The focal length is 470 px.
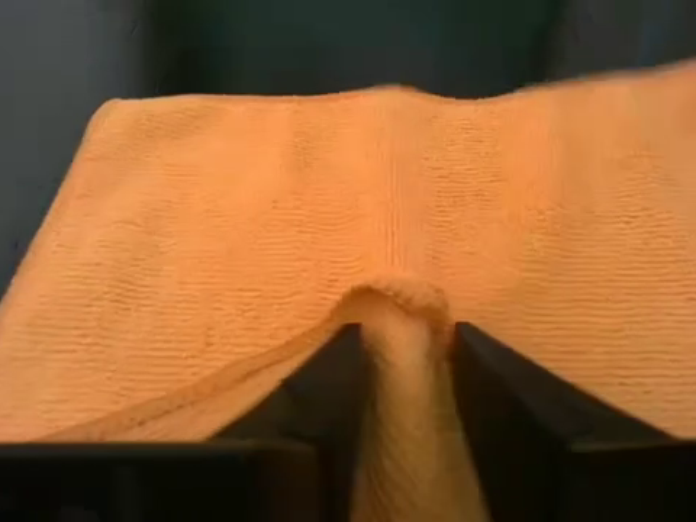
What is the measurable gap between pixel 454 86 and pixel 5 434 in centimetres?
16.3

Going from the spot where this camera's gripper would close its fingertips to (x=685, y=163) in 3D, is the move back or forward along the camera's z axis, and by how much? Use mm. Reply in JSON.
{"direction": "forward", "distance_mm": 24}

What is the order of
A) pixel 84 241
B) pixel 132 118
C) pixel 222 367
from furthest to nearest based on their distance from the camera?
pixel 132 118, pixel 84 241, pixel 222 367

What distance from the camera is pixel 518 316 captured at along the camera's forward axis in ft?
0.363

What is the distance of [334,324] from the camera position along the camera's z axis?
4.46 inches

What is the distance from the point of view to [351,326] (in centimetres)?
10.2

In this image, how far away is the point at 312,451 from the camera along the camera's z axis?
5.2 cm

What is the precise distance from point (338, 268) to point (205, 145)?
0.216 ft

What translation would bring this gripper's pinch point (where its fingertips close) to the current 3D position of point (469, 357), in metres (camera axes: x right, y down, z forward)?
(0.009, -0.002, -0.019)

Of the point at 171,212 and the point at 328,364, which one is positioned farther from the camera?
the point at 171,212

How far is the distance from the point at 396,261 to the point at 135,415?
7.1cm

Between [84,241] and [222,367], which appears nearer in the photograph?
[222,367]

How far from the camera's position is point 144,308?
12.2 centimetres

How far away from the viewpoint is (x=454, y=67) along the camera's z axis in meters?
0.173

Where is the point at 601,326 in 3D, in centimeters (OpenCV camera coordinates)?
(5.9, 1.5, 10.7)

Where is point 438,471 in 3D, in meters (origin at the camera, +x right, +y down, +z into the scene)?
(0.019, 0.044, 0.095)

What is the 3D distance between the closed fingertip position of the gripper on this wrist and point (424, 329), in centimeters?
0.5

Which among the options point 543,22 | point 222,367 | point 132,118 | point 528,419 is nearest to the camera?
point 528,419

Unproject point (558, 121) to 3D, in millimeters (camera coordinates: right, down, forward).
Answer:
(66, -44, 144)

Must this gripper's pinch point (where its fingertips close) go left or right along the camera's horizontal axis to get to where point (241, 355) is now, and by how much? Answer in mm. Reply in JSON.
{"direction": "left", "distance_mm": 40}

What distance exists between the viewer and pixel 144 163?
149 mm

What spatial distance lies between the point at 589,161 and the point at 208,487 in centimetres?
13.7

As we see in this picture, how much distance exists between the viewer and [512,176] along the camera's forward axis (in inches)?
5.31

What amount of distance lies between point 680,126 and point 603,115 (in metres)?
0.023

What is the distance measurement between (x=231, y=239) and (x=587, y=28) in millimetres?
164

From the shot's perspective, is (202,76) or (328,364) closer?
(328,364)

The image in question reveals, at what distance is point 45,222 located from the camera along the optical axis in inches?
5.46
